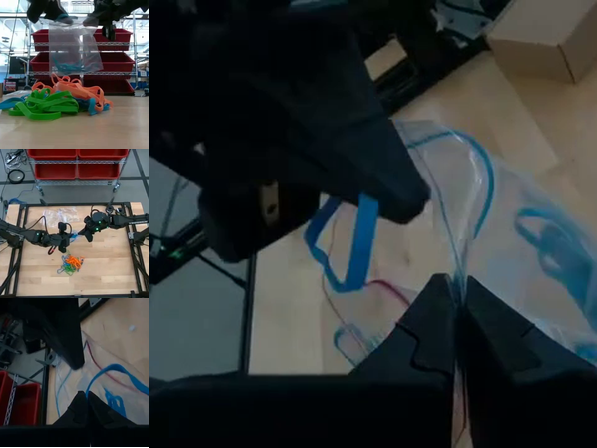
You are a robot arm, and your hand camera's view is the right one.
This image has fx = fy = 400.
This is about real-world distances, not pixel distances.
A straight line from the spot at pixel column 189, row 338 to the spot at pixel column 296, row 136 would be 206 centimeters long.
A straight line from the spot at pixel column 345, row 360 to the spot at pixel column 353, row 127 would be 32 centimeters long.
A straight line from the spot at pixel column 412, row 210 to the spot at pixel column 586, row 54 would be 36 centimeters long.
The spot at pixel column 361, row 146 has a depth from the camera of 12 centimeters.
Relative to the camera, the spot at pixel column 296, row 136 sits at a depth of 13 centimeters.
